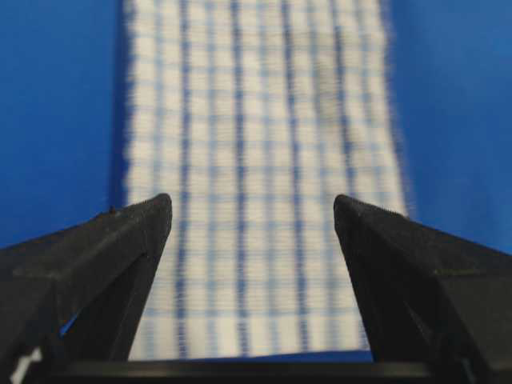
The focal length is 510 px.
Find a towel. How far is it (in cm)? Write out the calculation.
Position in the image: (256, 176)
Edge pixels: (125, 180), (400, 172)
Apparent size = sqrt((400 - 125)**2 + (180 - 172)**2) = 275 px
Actual size ~ 13.6 cm
Depth = focal length * actual size / apparent size = 510 * 13.6 / 275 = 25.2 cm
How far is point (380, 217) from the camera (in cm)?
13.3
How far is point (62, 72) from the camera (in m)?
0.253
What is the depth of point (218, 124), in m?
0.252
